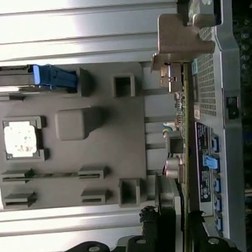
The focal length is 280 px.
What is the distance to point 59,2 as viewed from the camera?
16.14 inches

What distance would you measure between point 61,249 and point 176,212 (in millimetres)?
368

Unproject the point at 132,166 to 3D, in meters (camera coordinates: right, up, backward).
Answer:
(0.010, -0.061, -0.421)

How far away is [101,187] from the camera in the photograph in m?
0.43

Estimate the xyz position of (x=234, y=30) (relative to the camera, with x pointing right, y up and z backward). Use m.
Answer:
(0.148, 0.131, -0.375)

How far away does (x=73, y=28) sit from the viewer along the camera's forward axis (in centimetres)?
41.3

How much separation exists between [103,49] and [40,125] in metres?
0.14

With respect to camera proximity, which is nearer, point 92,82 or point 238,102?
point 238,102

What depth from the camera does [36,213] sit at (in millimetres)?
446

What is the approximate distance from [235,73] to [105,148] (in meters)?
0.24

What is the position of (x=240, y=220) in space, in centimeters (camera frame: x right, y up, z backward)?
(10.7, -8.8, -24.8)

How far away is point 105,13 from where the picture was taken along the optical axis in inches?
15.97

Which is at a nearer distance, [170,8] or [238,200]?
[238,200]

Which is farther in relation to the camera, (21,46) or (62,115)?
(21,46)

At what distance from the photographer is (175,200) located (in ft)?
0.46

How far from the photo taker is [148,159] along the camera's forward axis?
42.3 centimetres

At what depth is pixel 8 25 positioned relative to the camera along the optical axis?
0.42m

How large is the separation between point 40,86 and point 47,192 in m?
0.21

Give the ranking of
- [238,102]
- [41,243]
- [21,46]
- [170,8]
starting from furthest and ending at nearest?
[41,243] > [21,46] > [170,8] > [238,102]

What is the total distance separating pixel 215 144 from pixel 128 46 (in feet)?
0.69

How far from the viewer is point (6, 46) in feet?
1.39

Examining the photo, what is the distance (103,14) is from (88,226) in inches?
12.47

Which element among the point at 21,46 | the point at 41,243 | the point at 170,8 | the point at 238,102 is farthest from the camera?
the point at 41,243
